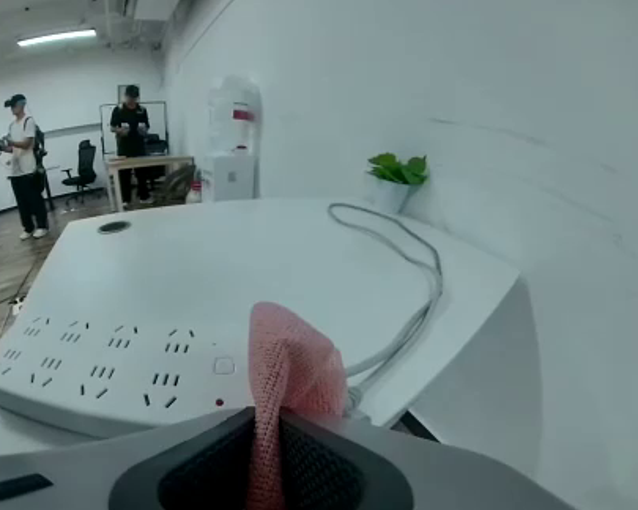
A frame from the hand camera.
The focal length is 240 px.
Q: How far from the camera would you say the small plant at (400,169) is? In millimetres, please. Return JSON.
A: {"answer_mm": 711}
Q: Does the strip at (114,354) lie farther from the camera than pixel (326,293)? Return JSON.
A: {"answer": false}
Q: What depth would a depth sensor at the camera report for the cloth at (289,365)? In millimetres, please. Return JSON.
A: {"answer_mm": 108}
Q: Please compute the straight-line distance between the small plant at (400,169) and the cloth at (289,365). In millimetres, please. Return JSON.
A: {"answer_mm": 728}
